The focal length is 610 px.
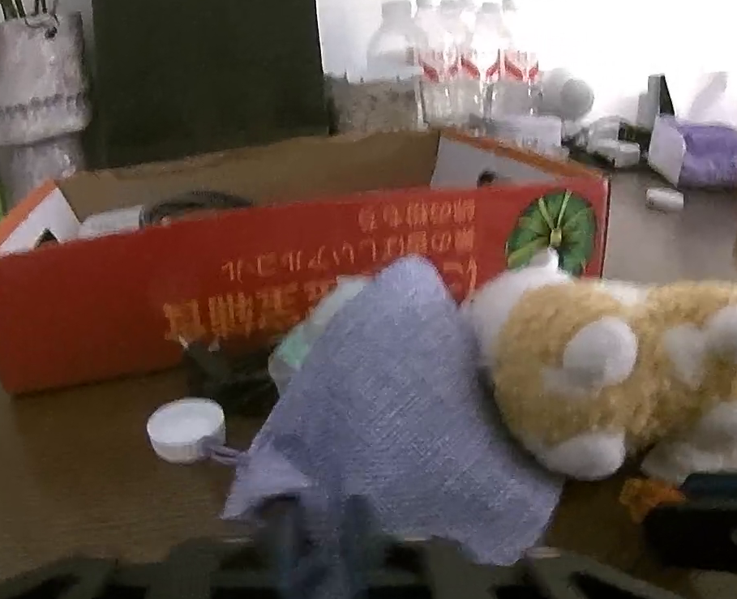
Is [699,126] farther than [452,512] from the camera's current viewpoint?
Yes

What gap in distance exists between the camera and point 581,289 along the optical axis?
7.19 inches

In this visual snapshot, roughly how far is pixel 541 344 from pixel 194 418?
13.1 centimetres

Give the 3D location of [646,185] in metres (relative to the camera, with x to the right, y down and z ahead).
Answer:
(0.323, -0.138, 0.644)

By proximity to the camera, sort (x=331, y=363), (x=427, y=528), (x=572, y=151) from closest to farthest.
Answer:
(x=427, y=528) < (x=331, y=363) < (x=572, y=151)

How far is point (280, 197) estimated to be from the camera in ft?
1.603

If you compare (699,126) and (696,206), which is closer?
(696,206)

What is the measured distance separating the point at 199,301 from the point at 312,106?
45.6 cm

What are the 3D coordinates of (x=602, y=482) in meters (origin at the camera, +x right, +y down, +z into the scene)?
(0.082, 0.062, 0.193)

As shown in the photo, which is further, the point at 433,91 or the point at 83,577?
the point at 433,91

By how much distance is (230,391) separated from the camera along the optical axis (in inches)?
9.41

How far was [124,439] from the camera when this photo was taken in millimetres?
228

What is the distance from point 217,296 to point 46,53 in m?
0.503

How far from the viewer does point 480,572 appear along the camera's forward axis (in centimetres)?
8.7

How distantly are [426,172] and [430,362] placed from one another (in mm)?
354

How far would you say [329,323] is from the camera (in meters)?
0.204

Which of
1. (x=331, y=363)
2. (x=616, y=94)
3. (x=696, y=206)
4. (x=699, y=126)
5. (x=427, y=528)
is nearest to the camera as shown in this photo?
(x=427, y=528)

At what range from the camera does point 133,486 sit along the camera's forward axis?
0.202m

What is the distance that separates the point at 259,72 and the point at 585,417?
582mm

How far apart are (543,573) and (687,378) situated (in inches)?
4.33

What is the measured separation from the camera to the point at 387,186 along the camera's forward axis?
0.513 metres

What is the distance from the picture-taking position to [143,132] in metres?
0.633

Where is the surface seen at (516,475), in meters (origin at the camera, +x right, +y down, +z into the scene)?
(0.046, 0.053, 0.177)
